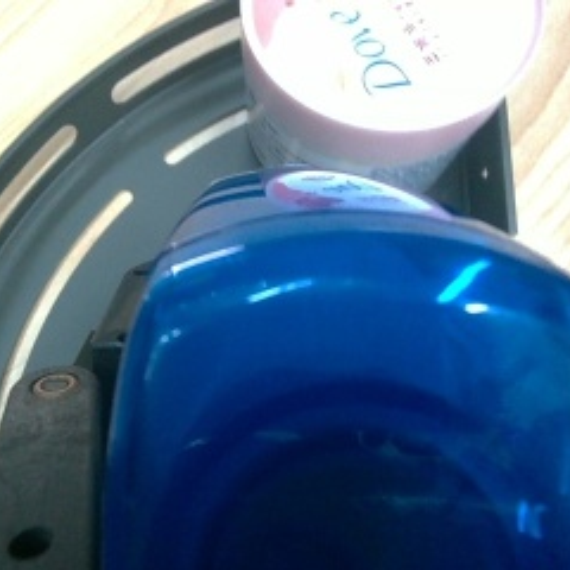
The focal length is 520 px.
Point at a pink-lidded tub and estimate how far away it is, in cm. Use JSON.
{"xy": [378, 77], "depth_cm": 15.9}
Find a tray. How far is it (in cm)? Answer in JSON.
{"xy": [72, 210], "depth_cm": 23.1}
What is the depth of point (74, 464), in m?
0.061
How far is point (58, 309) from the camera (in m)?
0.221
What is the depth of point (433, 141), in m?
0.164
